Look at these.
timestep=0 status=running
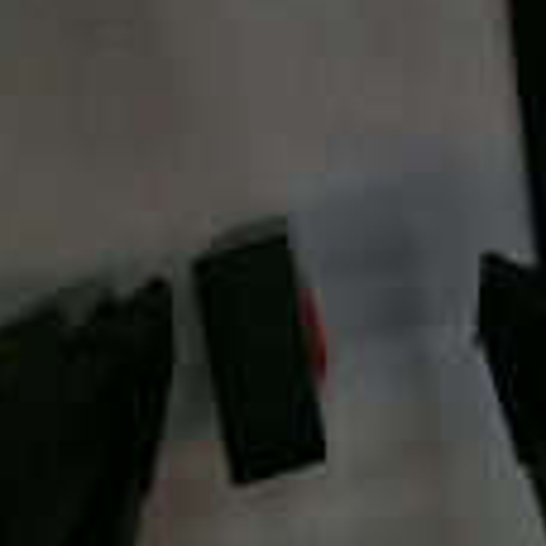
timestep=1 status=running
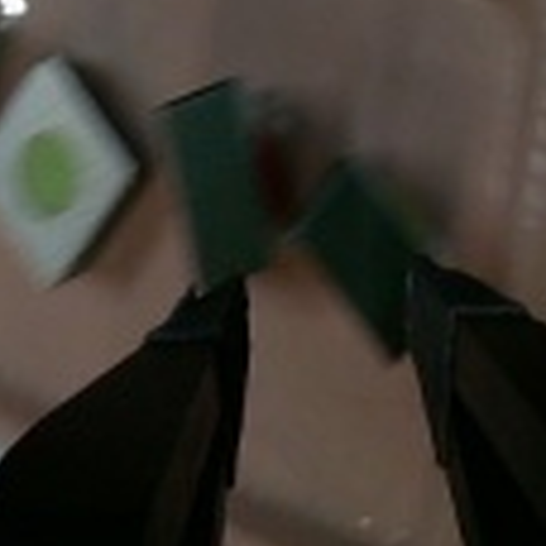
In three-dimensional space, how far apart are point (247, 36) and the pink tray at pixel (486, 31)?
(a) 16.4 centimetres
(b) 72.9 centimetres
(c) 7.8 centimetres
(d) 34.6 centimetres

(c) 7.8 centimetres

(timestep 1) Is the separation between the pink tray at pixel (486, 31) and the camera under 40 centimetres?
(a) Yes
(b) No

(a) Yes

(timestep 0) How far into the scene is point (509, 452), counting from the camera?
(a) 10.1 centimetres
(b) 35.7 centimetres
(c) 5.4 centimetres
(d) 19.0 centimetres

(d) 19.0 centimetres

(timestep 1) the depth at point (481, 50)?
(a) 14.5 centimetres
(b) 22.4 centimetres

(b) 22.4 centimetres

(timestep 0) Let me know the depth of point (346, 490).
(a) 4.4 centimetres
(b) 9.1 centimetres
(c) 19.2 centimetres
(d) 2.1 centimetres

(c) 19.2 centimetres

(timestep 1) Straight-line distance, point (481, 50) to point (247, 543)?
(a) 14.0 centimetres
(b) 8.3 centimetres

(a) 14.0 centimetres

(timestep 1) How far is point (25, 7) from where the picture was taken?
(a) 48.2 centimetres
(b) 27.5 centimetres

(b) 27.5 centimetres

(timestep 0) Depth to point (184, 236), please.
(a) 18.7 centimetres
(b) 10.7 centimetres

(a) 18.7 centimetres

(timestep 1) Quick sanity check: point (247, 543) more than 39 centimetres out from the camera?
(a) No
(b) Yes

(a) No

